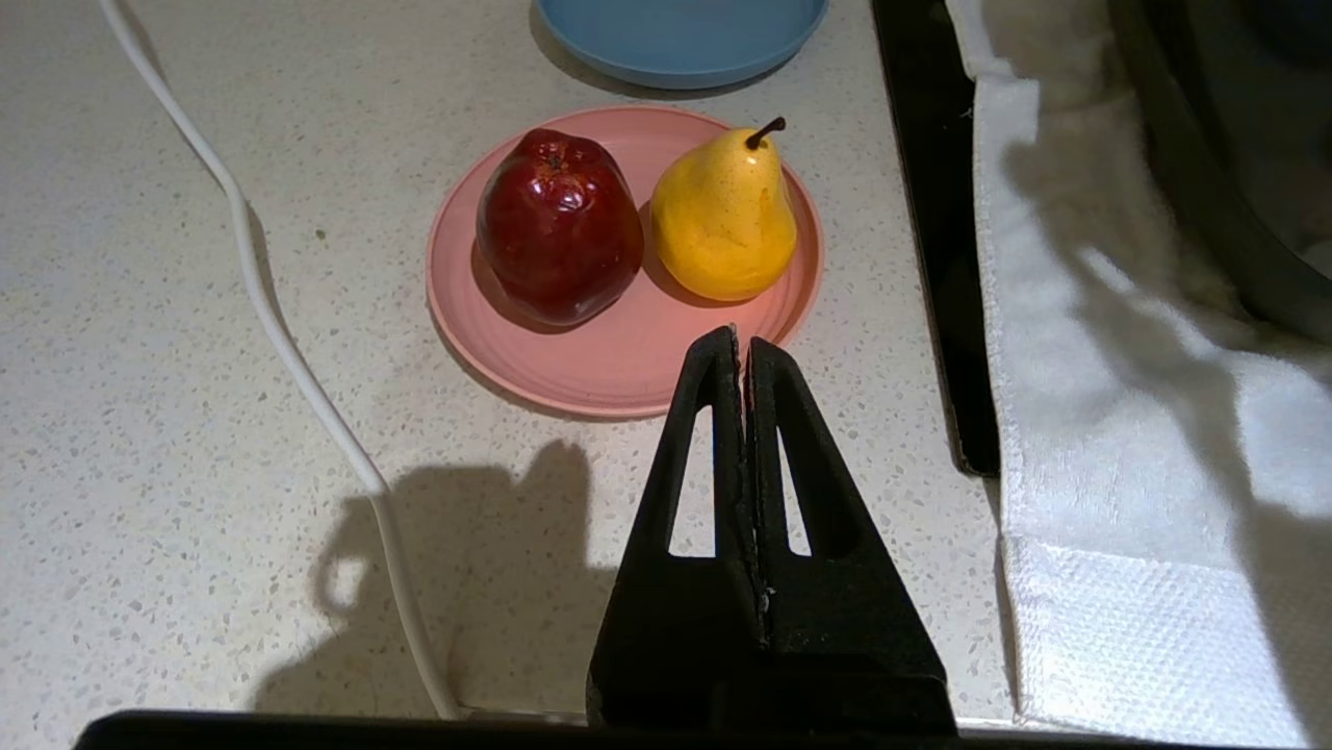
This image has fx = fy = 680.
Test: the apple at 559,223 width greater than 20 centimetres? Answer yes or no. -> no
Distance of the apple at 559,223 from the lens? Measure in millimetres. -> 268 millimetres
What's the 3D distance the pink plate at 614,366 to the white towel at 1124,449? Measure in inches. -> 9.1 inches
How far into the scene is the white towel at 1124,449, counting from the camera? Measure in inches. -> 11.7 inches
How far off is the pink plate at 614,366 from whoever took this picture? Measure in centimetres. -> 31.6 centimetres
